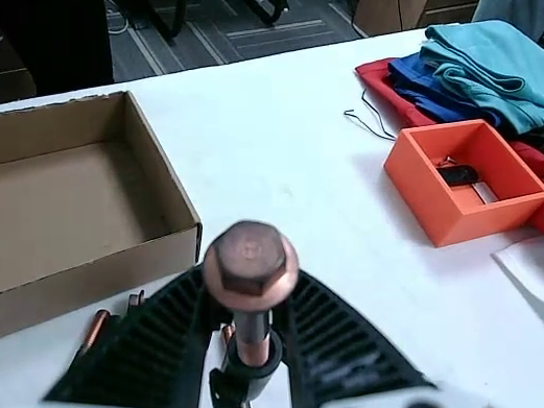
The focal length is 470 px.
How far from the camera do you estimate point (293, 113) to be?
51.3cm

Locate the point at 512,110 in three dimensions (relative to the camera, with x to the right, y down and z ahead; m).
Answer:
(0.241, -0.094, 0.473)

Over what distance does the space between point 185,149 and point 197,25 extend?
1.458 meters

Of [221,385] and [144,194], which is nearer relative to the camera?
[221,385]

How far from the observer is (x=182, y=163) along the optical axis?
0.438 m

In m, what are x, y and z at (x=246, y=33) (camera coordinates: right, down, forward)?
(-0.095, -0.648, 1.778)

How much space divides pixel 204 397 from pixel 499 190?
1.120ft

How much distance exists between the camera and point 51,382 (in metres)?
0.301

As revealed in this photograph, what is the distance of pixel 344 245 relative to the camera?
40.6 centimetres

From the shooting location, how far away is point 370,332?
9.8 cm

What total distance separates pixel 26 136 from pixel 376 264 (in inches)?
12.32

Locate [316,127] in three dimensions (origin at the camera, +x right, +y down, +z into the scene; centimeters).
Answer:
(4.8, -8.2, 50.3)

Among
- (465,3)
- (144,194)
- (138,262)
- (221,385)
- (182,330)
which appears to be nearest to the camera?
(182,330)

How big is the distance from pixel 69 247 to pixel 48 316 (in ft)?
0.191

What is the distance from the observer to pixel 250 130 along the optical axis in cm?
48.3

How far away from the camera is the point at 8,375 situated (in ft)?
0.978

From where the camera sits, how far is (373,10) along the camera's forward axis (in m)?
1.914

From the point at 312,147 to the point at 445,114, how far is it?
0.150m

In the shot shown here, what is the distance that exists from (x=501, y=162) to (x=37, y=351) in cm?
42.8

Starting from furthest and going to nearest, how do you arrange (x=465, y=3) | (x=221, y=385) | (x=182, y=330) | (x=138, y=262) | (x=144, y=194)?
1. (x=465, y=3)
2. (x=144, y=194)
3. (x=138, y=262)
4. (x=221, y=385)
5. (x=182, y=330)

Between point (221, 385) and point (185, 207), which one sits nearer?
point (221, 385)

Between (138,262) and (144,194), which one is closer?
(138,262)

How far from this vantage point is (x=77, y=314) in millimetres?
332
